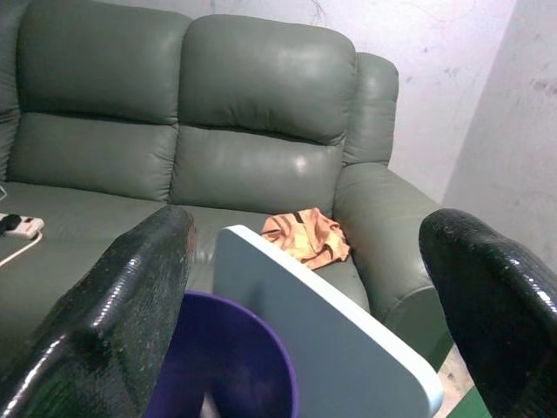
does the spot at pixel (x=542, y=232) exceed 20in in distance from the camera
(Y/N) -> Y
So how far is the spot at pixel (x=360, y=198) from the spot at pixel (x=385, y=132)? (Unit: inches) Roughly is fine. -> 12in
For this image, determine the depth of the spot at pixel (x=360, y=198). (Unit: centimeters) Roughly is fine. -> 95cm
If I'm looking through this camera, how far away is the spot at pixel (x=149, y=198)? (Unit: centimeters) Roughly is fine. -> 107cm
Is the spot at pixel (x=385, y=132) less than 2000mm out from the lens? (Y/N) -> Y
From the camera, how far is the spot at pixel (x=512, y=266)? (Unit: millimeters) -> 66mm
